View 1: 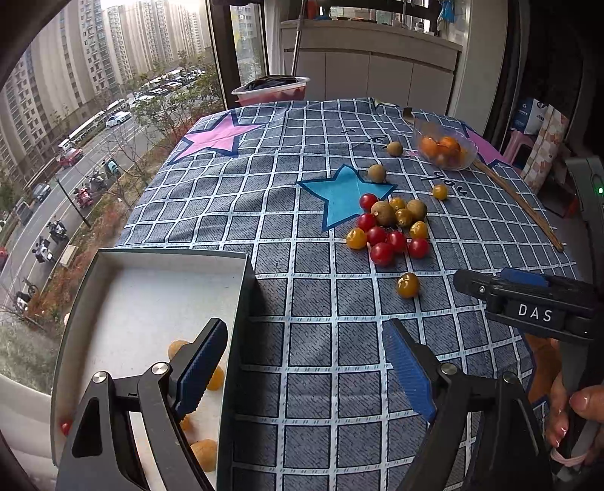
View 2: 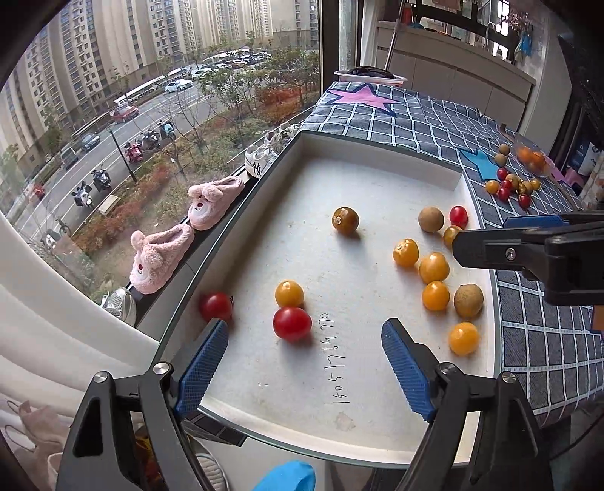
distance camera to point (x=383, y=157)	10 inches
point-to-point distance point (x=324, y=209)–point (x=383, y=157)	4 inches
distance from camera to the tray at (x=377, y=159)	10 inches
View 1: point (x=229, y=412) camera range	5 inches
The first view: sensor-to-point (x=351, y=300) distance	8 inches
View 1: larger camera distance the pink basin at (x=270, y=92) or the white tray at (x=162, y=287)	the pink basin
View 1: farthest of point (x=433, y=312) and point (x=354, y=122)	point (x=354, y=122)
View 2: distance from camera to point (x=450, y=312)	6 inches
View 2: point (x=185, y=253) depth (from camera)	26 inches
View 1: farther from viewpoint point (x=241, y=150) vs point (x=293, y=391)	point (x=241, y=150)
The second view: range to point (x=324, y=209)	9 inches
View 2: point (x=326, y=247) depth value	8 inches
